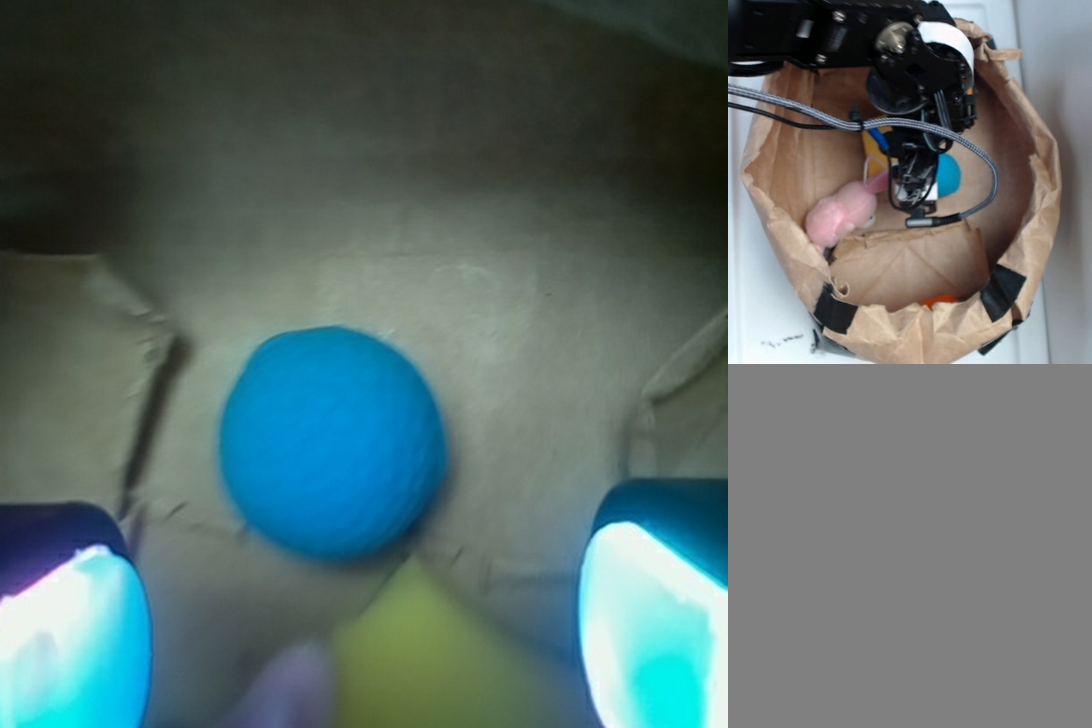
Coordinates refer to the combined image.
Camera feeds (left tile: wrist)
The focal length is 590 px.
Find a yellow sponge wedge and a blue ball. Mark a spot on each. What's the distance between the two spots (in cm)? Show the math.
Yellow sponge wedge: pixel (438, 673), depth ≈ 9.1 cm
Blue ball: pixel (331, 443), depth ≈ 9.5 cm
Offset across the image ≈ 4.0 cm
Depth offset = 9.5 - 9.1 = 0.4 cm
Distance = √(offset across the image² + depth offset²) = √(4.0² + 0.4²) = 4.0 cm
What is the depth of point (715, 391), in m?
0.109
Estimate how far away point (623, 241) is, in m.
0.122
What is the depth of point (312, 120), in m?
0.132
